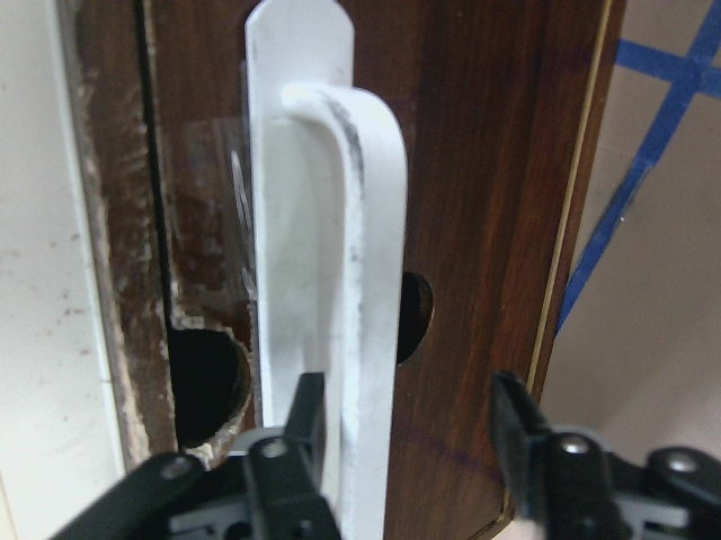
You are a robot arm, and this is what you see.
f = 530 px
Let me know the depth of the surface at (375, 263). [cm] roughly 11.8cm
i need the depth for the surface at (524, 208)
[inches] roughly 8.5in
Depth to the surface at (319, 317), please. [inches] roughly 5.9in
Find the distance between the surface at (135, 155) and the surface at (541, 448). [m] roughly 0.106m
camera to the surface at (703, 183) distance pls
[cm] roughly 20.4cm
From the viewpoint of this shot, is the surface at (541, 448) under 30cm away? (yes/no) yes
